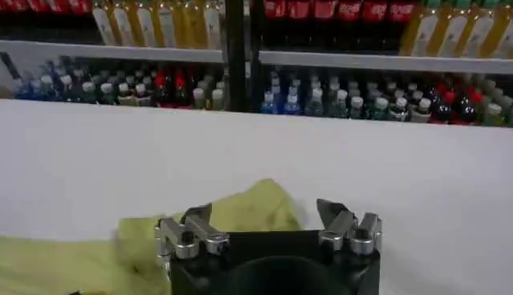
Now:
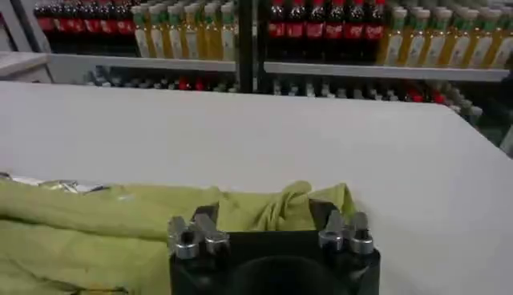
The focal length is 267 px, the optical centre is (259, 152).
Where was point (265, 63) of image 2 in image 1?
[261, 53]
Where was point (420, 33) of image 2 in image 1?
[461, 12]
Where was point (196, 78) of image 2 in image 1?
[177, 69]
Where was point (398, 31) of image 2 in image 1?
[433, 10]
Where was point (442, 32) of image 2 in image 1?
[490, 11]
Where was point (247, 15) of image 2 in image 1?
out of view
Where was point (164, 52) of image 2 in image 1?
[133, 38]
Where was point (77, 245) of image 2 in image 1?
out of view
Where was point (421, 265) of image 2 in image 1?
out of view
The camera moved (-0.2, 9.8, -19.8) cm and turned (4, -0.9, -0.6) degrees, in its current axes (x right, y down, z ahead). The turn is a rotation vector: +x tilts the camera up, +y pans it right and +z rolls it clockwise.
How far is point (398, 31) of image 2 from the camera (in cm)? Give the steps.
Same point in image 1: (433, 10)
Lens distortion: small
Without the rotation = (433, 10) rotated by (-4, 0.9, 0.6) degrees = (434, 34)
Shift in x = 434 − 398 = 36 px
Pixels from centre = 434 − 259 = 175 px
Depth = (focal length × move right − pixels from centre × move ahead) / shift = (267 × (-0.2) − 175 × (-19.8)) / 36 = (-53.4 − (-3465)) / 36 = 3411.6 / 36 = 94.8 cm
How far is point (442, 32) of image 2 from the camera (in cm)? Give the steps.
Same point in image 1: (490, 11)
Lens distortion: small
Without the rotation = (490, 11) rotated by (-4, 0.9, 0.6) degrees = (491, 35)
Shift in x = 491 − 442 = 49 px
Pixels from centre = 491 − 259 = 232 px
Depth = (focal length × move right − pixels from centre × move ahead) / shift = (267 × (-0.2) − 232 × (-19.8)) / 49 = (-53.4 − (-4593.6)) / 49 = 4540.2 / 49 = 92.7 cm
